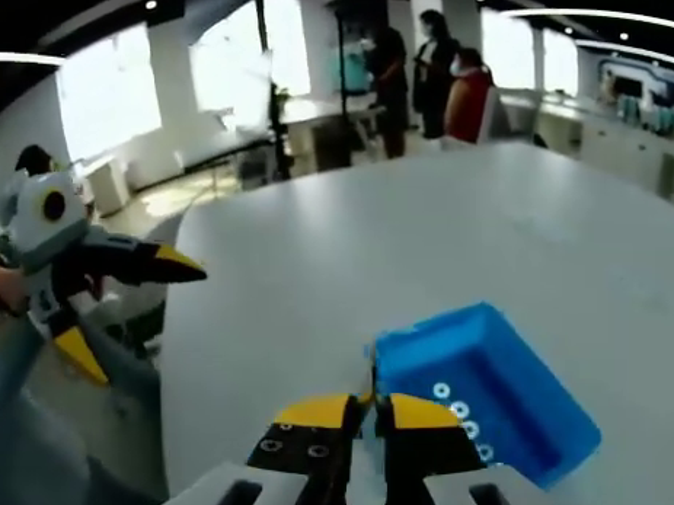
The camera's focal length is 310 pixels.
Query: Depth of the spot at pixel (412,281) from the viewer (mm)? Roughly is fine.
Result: Roughly 383 mm from the viewpoint.
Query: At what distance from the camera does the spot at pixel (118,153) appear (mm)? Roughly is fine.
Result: About 3328 mm from the camera.
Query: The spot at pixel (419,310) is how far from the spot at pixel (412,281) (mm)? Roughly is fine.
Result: My estimate is 54 mm.
